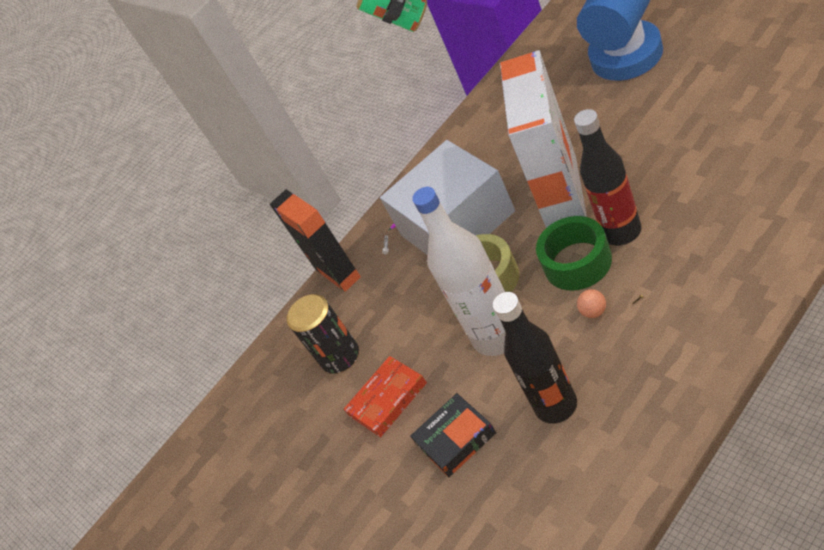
<question>What depth does the camera see the ball at (x=591, y=303) at? Answer in metres. Just the number.</question>
<answer>1.32</answer>
<question>Determine whether the box at (x=384, y=396) or pixel (x=432, y=211) is closer to the camera.</question>
<answer>pixel (x=432, y=211)</answer>
<question>How much farther from the camera is pixel (x=63, y=313) than pixel (x=748, y=411)? Answer in metres. Just the number.</question>
<answer>1.10</answer>
<question>Ranking pixel (x=429, y=251) and pixel (x=617, y=44) by distance from the camera, which comes out farther?</question>
<answer>pixel (x=617, y=44)</answer>
<question>the depth at pixel (x=701, y=295)? Answer in metres. Just the number.</question>
<answer>1.31</answer>
<question>Work out how far pixel (x=626, y=324) is from the camera's viewpoint. Answer in metres. Just the number.</question>
<answer>1.32</answer>
<question>How far is pixel (x=748, y=411) located from the box at (x=384, y=396)? Answer in metres. Just the number.</question>
<answer>1.07</answer>
<question>Using depth, how far is pixel (x=617, y=44) from the ball at (x=591, y=303)? Answer in metres. Just the number.</question>
<answer>0.50</answer>
